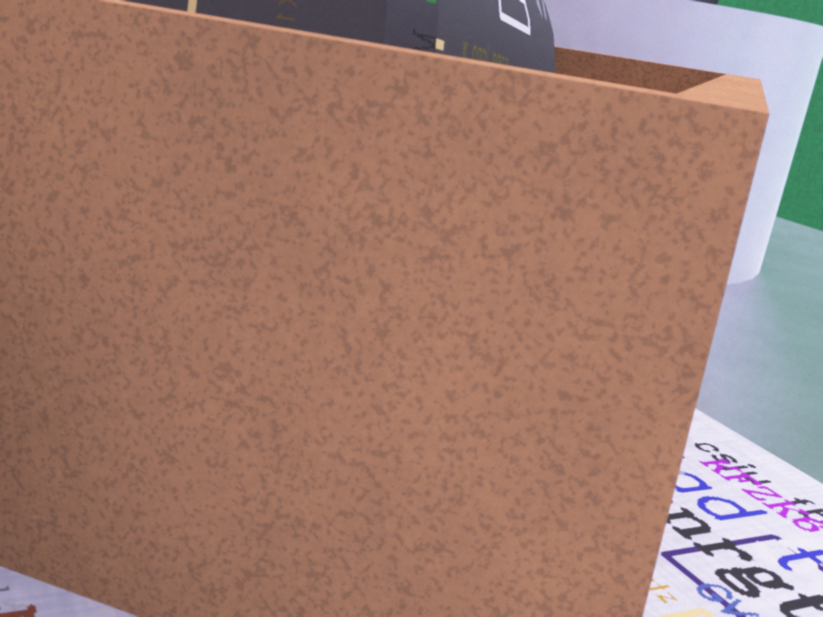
Query: For this image, determine the depth of the spot at pixel (7, 328). Answer in cm. Just the number.
Result: 12.2
Query: Tell me the distance from the viewpoint to the spot at pixel (765, 541). Answer in cm. Just the number.
Result: 17.1
Query: Length of the straight line joining the spot at pixel (765, 541) and the spot at pixel (265, 430)? Answer in cm. Just the number.
Result: 10.2
Query: how far away is the spot at pixel (513, 83) from the camera in this shot
Answer in cm. Just the number.
Result: 9.5
